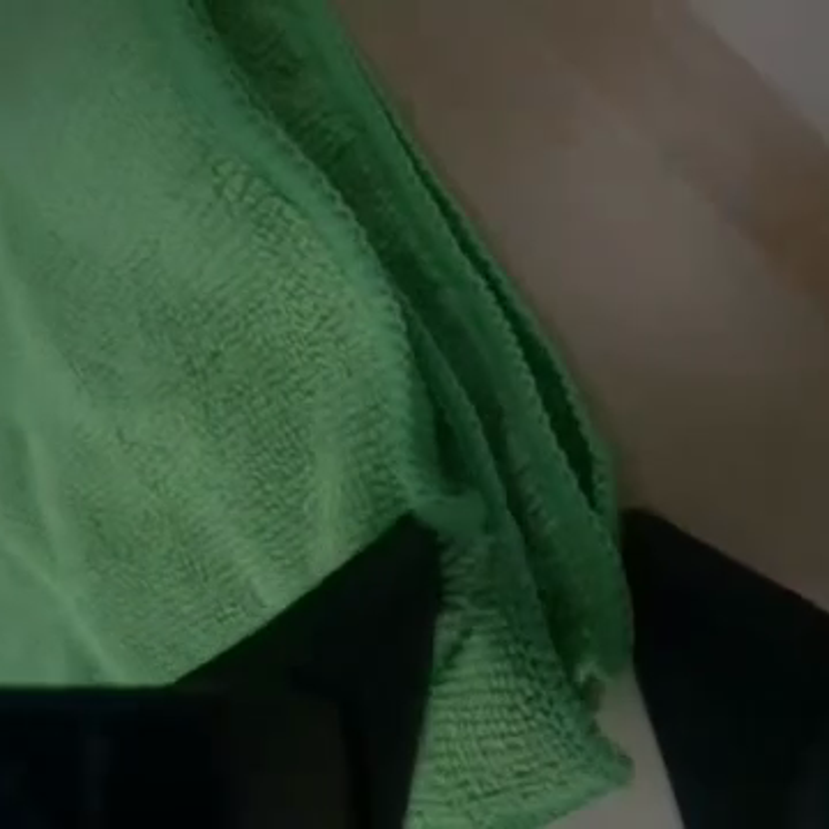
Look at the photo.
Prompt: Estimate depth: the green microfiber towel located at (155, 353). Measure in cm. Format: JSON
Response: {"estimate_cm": 12}

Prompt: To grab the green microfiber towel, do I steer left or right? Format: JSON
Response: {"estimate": "left"}

